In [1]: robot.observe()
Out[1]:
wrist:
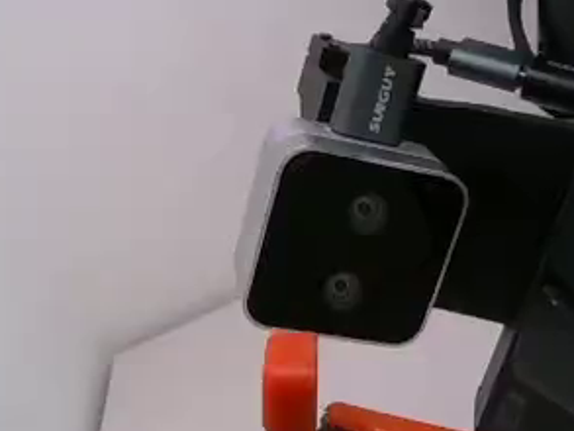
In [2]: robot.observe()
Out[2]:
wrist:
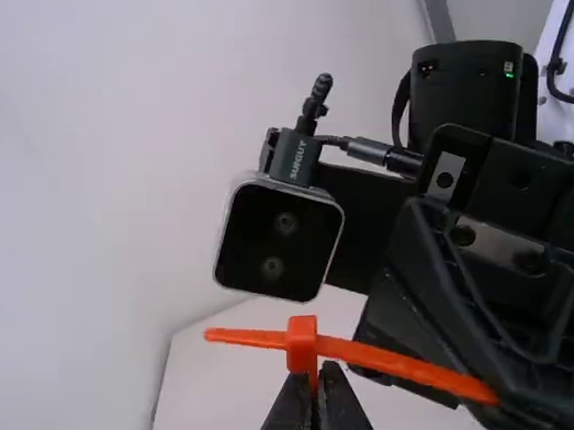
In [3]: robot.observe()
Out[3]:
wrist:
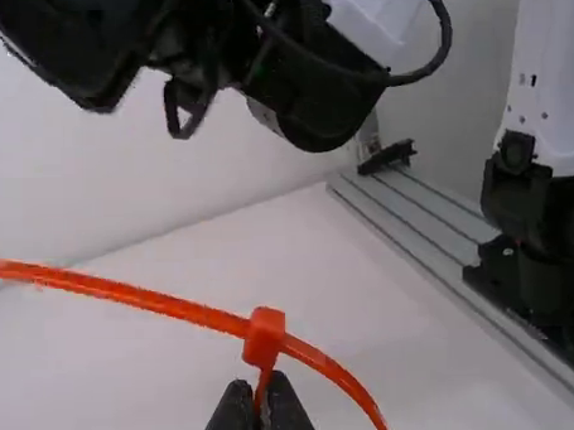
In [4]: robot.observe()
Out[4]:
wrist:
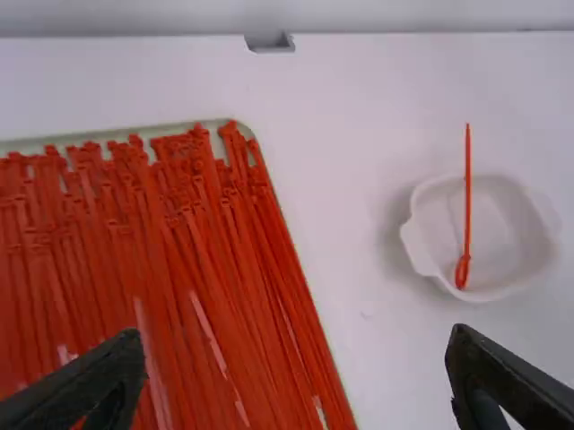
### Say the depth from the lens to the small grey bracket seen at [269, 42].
About 18.4 inches

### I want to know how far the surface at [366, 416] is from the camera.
About 12.5 inches

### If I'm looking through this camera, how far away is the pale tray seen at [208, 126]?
About 14.7 inches

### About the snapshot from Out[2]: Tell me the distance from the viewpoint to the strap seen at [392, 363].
About 3.5 inches

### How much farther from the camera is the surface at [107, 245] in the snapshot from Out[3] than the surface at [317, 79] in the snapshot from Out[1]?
28.6 inches

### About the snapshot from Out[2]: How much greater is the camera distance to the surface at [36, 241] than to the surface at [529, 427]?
About 25.5 inches

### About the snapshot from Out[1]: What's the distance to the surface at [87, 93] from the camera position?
About 35.1 inches

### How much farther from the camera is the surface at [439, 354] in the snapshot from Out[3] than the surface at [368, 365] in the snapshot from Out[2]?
16.2 inches

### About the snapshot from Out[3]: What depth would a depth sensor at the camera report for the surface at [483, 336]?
About 20.1 inches

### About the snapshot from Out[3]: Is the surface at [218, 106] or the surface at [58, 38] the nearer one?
The surface at [58, 38]

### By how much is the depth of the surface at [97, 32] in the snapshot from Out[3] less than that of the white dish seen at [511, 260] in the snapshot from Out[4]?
10.5 inches

